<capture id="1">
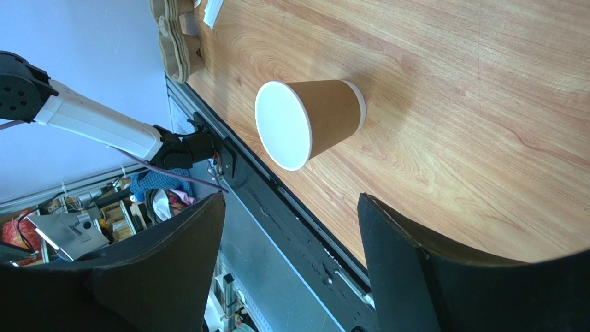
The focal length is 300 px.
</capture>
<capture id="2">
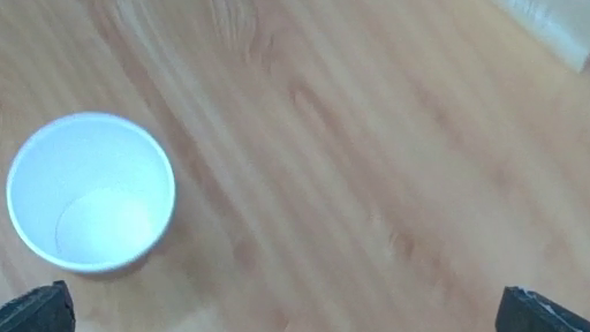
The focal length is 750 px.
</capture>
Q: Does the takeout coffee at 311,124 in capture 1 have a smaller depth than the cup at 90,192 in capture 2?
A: yes
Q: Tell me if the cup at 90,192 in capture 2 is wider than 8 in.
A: no
